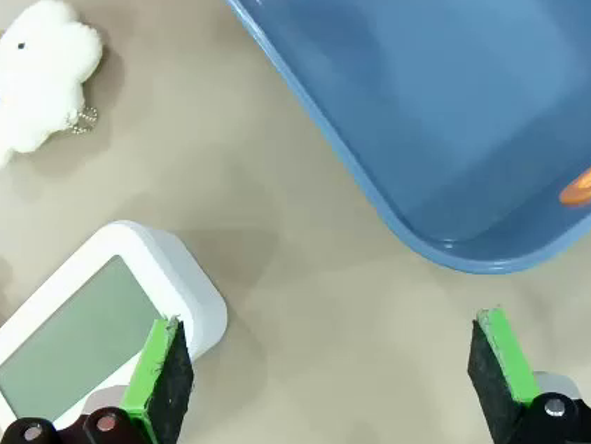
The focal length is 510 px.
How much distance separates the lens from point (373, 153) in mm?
234

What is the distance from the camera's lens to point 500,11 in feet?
0.747

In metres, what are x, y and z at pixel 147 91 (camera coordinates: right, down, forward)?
(-0.083, -0.071, 0.268)

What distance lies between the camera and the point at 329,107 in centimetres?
23.8

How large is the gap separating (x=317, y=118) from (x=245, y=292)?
12.5 cm

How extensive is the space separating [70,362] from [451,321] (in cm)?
18.2

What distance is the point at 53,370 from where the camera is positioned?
21.8cm

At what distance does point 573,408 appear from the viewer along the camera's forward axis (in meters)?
0.091

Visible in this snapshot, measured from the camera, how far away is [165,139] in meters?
0.264

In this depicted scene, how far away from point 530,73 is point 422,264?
0.109 meters

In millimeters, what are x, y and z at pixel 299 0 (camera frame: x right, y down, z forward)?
(1, -114, 245)

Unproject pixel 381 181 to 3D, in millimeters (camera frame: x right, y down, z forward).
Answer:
(40, -19, 232)

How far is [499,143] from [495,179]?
0.018 metres

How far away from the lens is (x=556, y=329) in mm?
223

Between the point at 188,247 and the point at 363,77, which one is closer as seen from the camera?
the point at 363,77

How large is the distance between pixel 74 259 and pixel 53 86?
0.097 metres

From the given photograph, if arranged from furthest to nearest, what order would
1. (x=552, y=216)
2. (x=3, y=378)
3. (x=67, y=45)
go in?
(x=67, y=45) → (x=3, y=378) → (x=552, y=216)

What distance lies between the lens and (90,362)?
0.705 ft

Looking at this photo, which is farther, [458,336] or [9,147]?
[9,147]

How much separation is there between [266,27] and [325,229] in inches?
4.21

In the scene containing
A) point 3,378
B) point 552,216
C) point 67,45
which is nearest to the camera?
point 552,216

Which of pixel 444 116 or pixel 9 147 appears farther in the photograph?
pixel 9 147

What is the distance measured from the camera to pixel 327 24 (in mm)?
242
